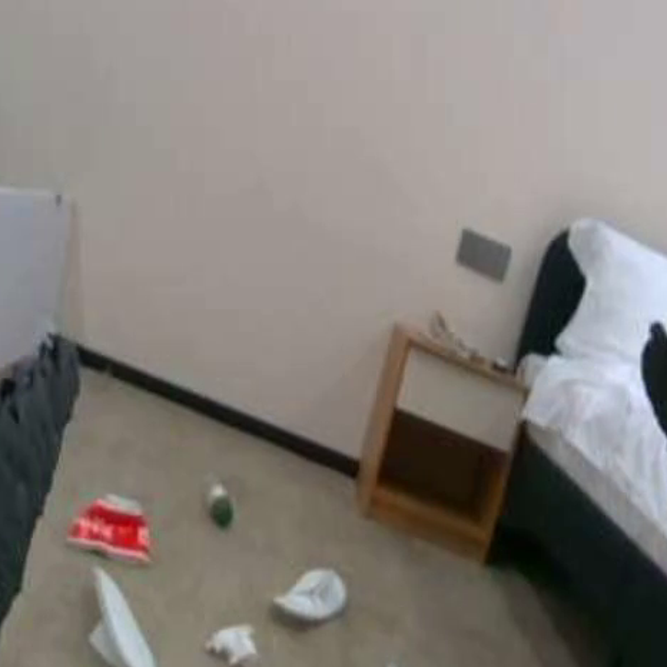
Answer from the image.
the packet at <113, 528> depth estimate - 54.8 inches.
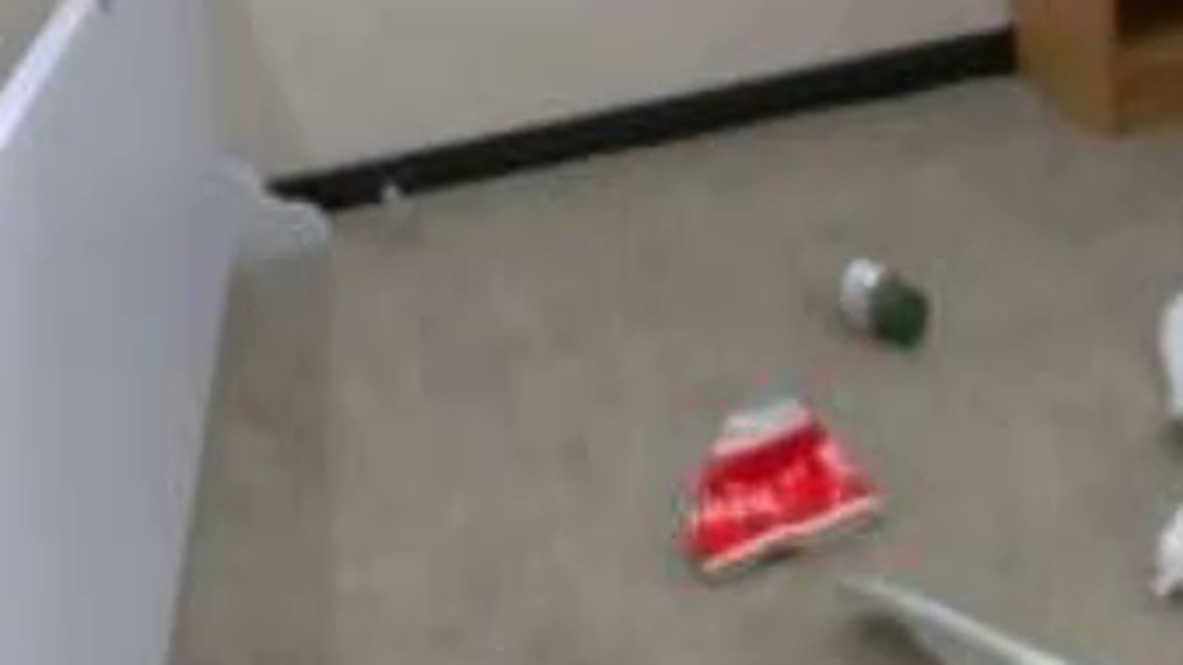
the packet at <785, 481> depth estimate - 56.1 inches.
